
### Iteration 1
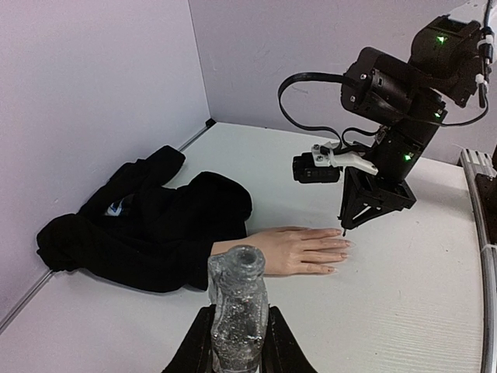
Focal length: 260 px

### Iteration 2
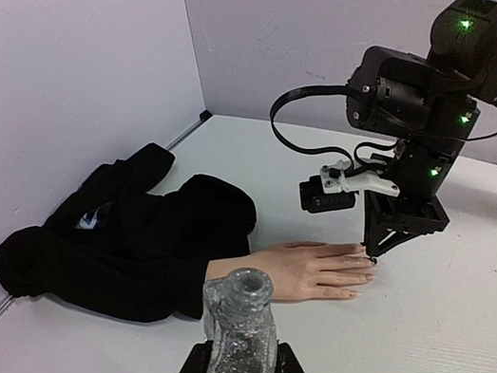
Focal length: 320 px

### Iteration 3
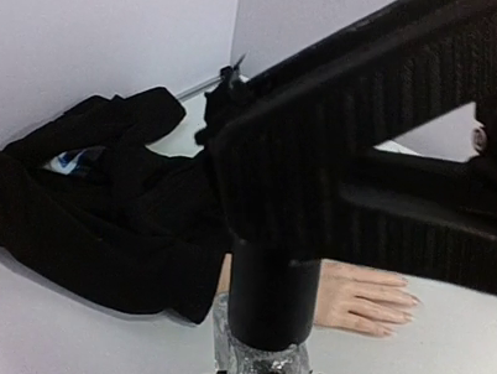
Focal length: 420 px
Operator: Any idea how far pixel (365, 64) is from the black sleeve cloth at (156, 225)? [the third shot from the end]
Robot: 36.6 cm
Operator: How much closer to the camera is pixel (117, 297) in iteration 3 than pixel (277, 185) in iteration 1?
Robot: 16.8 cm

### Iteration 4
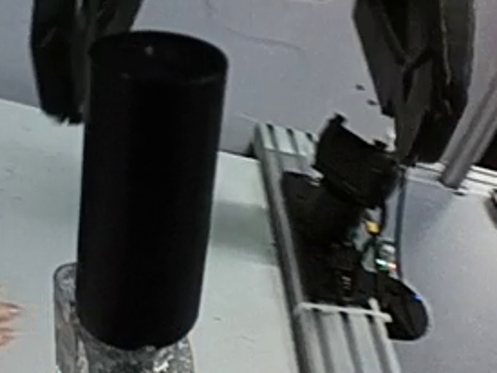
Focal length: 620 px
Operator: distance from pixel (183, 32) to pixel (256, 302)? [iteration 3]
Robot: 68.4 cm
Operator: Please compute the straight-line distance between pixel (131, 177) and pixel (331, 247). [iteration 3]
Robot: 40.9 cm
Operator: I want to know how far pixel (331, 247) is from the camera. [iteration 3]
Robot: 6.1 cm
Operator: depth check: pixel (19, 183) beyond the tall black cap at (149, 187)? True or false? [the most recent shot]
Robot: True
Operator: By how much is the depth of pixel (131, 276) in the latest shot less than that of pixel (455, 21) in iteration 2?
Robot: 13.8 cm
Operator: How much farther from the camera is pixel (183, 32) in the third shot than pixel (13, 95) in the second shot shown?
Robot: 29.1 cm
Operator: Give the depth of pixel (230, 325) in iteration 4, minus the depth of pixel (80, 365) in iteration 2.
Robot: 22.8 cm
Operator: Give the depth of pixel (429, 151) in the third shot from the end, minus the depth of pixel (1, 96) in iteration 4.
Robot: -46.6 cm
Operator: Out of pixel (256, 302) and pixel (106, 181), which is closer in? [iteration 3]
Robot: Pixel (256, 302)
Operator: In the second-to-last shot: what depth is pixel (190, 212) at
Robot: 45.0 cm
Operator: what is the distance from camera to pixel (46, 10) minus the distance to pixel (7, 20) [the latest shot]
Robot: -58.8 cm
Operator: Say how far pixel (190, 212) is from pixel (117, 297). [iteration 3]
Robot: 12.9 cm
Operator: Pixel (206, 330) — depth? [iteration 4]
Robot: 52.8 cm
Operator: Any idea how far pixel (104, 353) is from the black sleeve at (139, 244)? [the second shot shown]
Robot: 14.9 cm
